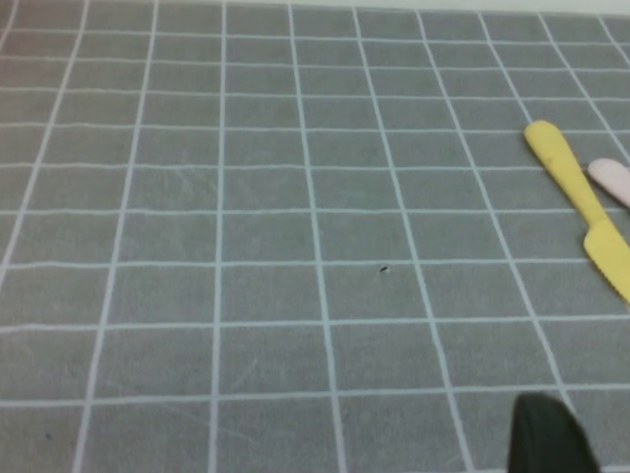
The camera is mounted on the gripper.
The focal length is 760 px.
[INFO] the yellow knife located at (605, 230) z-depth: 40.7 cm
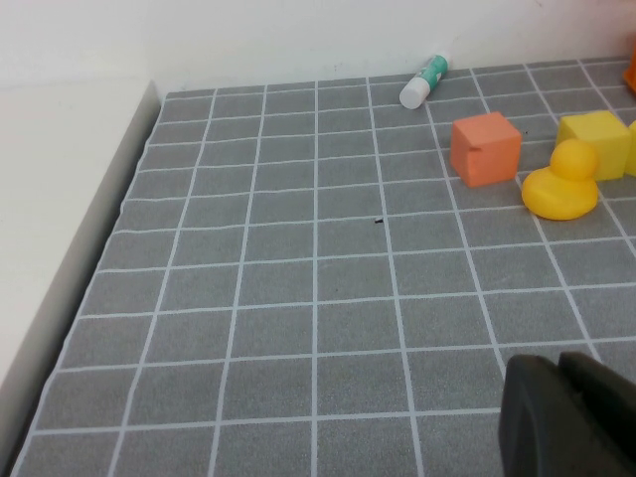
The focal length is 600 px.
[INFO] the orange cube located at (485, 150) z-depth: 44.1 cm
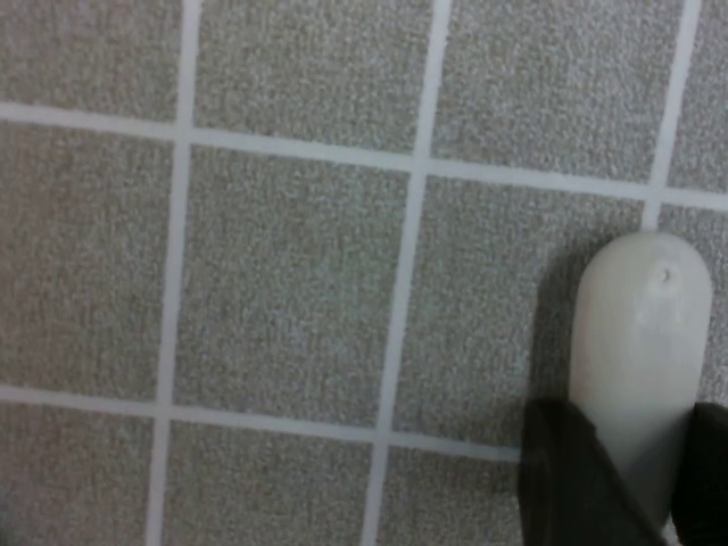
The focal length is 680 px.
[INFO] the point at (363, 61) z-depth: 11.8 cm
